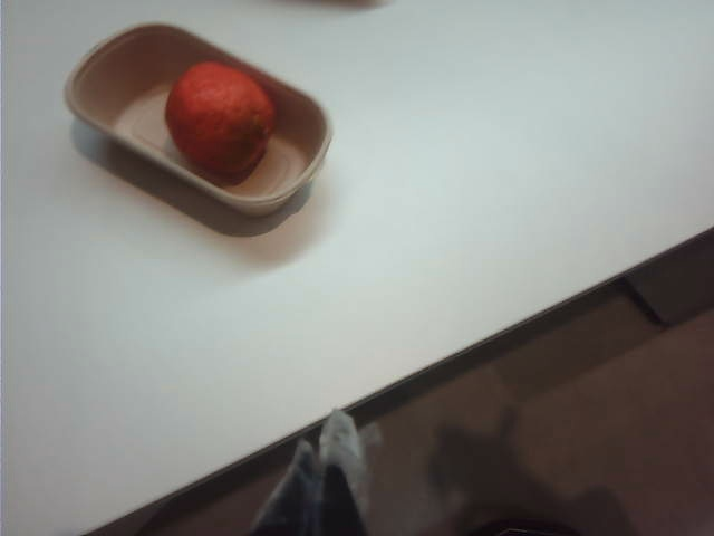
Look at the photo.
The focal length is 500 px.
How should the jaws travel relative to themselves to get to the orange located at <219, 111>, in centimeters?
Go 9.3 cm left, 0.6 cm up and 28.7 cm forward.
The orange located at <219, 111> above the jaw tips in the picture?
Yes.
